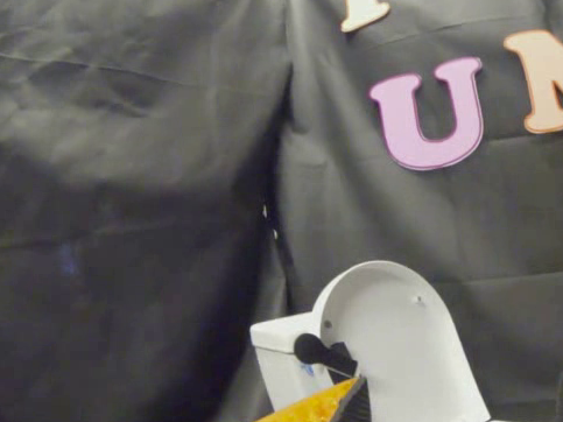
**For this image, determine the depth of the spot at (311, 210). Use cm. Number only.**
100.4

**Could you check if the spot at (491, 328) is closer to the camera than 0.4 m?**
no

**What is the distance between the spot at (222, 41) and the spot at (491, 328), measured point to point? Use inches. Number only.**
42.7

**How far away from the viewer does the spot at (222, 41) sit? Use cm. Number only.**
95.5

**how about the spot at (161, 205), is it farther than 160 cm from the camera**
no

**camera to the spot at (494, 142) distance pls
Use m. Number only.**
0.759

